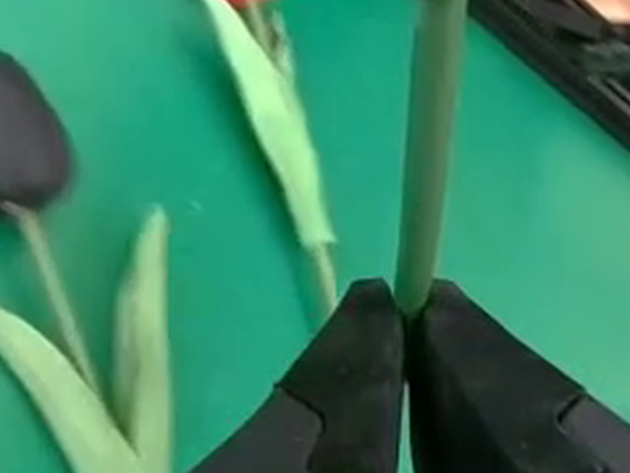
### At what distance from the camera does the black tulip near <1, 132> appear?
9 in

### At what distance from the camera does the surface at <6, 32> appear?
11 in

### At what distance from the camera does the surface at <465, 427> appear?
3 in

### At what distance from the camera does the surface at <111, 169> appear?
11 in

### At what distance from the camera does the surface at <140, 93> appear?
11 in

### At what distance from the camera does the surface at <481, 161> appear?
16 in

